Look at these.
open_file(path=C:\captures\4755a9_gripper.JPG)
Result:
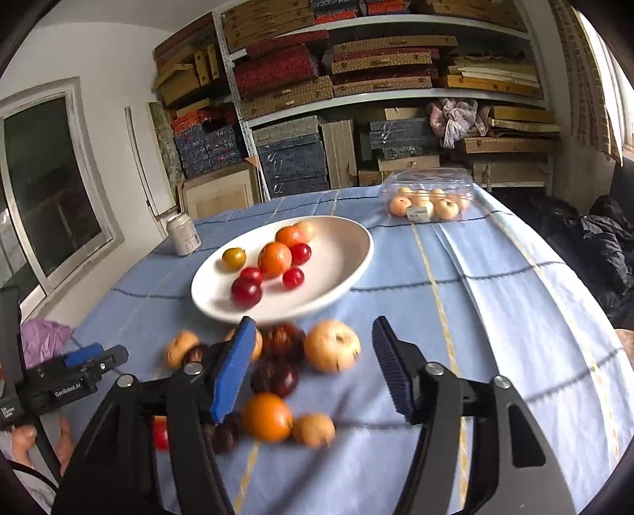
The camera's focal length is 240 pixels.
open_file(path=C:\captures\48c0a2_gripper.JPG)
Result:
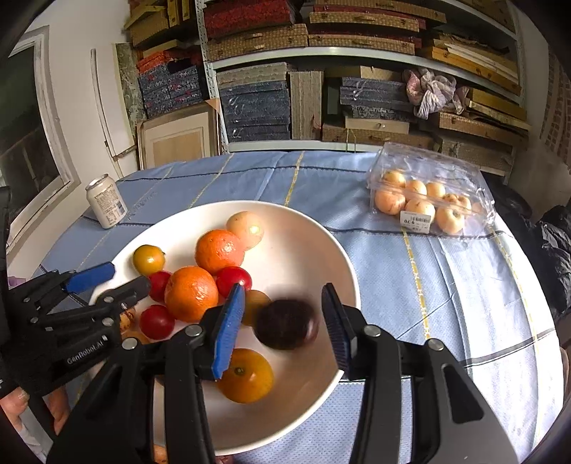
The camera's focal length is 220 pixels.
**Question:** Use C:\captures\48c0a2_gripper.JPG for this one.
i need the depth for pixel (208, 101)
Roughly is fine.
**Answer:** Looks like 0.99 m.

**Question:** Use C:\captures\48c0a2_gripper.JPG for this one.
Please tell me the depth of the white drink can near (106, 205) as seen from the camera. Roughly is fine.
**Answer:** That's 0.29 m.

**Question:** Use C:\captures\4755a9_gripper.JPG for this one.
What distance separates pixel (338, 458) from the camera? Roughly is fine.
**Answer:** Approximately 0.13 m.

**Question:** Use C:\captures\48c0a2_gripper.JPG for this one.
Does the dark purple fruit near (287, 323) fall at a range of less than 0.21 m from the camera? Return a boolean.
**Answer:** True

